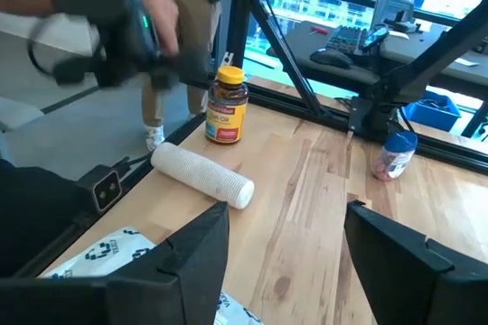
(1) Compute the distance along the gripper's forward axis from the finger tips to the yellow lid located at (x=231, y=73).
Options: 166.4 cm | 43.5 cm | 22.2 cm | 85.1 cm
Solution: 43.5 cm
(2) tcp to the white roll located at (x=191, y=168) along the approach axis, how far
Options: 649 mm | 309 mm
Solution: 309 mm
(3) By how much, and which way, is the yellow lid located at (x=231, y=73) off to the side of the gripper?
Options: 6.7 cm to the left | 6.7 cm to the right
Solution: 6.7 cm to the left
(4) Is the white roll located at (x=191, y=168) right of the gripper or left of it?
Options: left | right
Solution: left
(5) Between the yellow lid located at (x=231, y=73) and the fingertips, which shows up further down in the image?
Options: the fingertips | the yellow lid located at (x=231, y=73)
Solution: the fingertips
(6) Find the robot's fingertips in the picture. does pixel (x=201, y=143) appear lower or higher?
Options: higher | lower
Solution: higher
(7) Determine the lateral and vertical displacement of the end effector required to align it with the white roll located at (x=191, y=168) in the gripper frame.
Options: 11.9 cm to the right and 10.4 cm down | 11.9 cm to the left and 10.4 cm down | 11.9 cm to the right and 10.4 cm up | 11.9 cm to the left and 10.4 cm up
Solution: 11.9 cm to the left and 10.4 cm down
